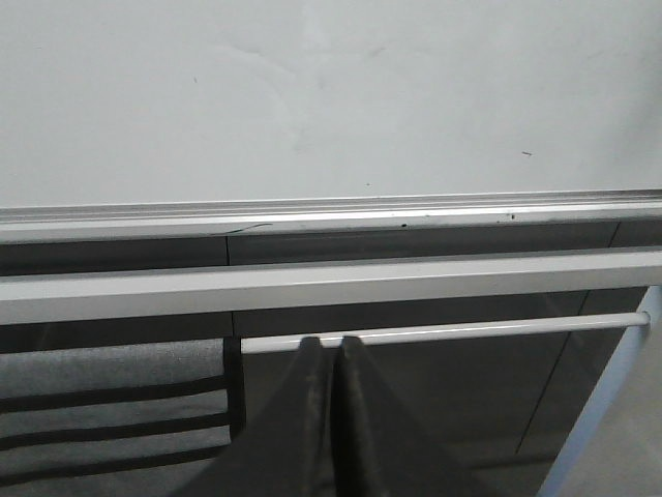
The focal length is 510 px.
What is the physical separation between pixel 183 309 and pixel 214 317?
0.099 ft

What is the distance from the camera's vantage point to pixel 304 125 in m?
0.247

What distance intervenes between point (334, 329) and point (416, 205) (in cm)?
11.0

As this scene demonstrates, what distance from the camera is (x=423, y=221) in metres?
0.285

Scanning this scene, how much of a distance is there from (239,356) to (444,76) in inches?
8.41

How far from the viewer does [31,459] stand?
350 millimetres

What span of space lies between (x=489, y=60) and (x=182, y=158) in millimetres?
153

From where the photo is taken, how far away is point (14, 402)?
319 millimetres

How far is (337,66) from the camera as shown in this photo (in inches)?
9.13

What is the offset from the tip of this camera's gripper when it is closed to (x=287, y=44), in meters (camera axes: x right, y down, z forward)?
(-0.019, -0.113, 0.107)

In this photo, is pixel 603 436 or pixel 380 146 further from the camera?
pixel 603 436

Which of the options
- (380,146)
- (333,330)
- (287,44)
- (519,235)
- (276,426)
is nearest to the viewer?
(276,426)

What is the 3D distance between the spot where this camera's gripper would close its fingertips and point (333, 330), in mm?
229

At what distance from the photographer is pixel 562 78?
250mm

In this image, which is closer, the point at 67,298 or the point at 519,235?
the point at 67,298

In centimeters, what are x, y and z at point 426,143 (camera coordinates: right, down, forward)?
(4.9, -4.3, 26.1)

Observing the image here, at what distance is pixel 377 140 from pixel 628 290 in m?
0.224

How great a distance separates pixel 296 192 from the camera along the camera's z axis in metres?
0.268

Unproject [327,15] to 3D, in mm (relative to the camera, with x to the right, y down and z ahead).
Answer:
(-2, -91, 219)

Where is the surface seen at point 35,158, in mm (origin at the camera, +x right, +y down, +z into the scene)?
(-137, -32, 238)

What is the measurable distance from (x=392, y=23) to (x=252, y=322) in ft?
0.648

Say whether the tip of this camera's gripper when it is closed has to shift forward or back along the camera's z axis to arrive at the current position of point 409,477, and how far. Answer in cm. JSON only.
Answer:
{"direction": "back", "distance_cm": 5.2}

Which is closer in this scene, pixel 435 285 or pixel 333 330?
pixel 435 285

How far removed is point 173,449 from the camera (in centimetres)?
36.7

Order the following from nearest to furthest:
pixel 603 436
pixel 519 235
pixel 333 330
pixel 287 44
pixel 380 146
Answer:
pixel 287 44
pixel 380 146
pixel 519 235
pixel 333 330
pixel 603 436

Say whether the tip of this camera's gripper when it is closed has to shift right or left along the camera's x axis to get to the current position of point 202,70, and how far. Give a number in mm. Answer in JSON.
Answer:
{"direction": "left", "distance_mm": 56}

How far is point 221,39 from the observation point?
0.219m
